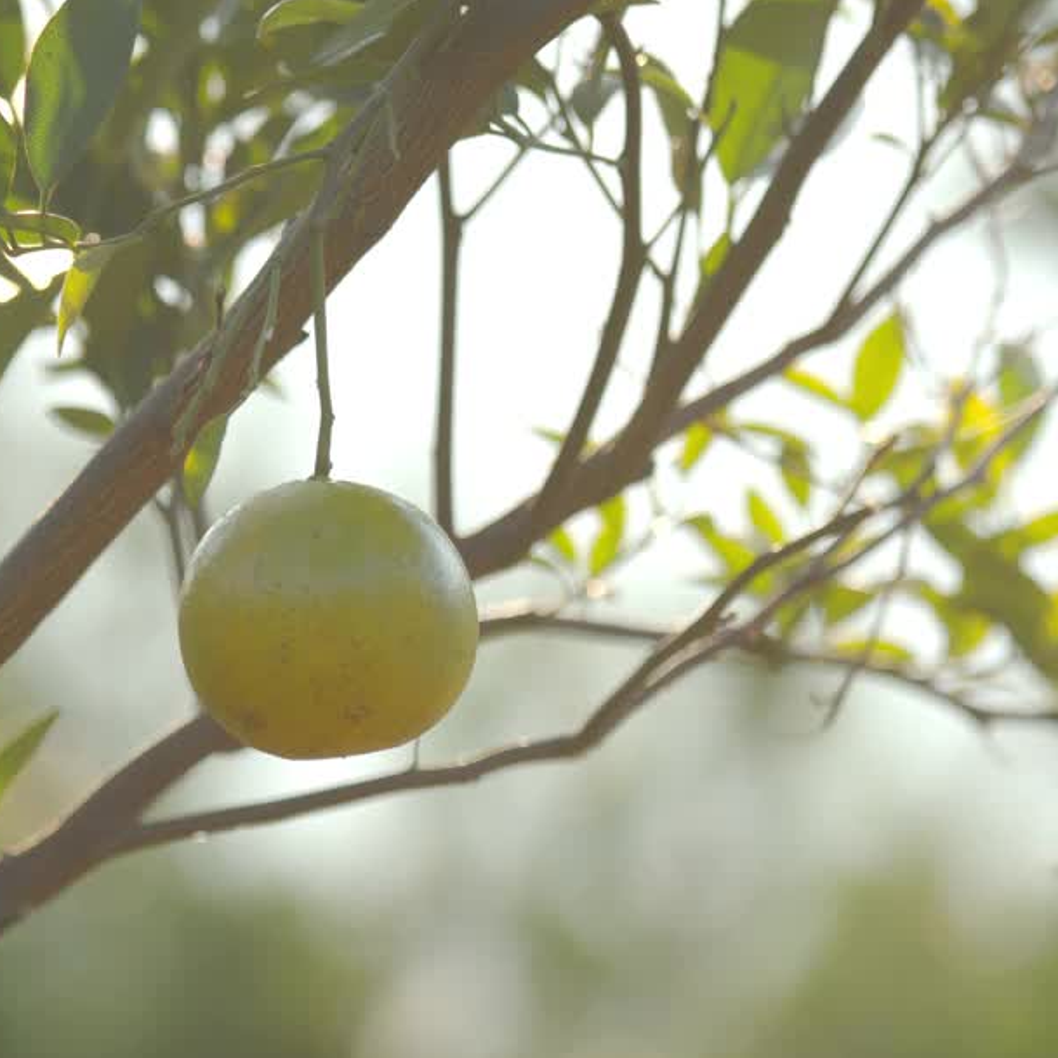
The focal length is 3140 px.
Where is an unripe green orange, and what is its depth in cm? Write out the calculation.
Location: (327, 622)
Edges: (181, 617), (478, 626)
Apparent size = sqrt((478 - 181)^2 + (626 - 617)^2) = 297 px
True size ≈ 5.4 cm
Distance = focal length * true size / apparent size = 3140 * 5.4 / 297 = 57.1 cm
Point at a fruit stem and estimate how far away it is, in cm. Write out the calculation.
Location: (324, 365)
Edges: (318, 230), (325, 480)
Apparent size = sqrt((325 - 318)^2 + (480 - 230)^2) = 250 px
True size ≈ 4.7 cm
Distance = focal length * true size / apparent size = 3140 * 4.7 / 250 = 59.0 cm
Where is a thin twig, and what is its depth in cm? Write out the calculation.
Location: (619, 282)
Edges: (556, 508), (624, 26)
Apparent size = sqrt((624 - 556)^2 + (508 - 26)^2) = 487 px
True size ≈ 10.4 cm
Distance = focal length * true size / apparent size = 3140 * 10.4 / 487 = 67.1 cm
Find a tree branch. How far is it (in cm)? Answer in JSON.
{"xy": [101, 846], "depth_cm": 70.7}
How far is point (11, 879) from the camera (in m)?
0.705
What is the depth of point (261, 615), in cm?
56.8
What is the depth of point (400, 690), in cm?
57.1
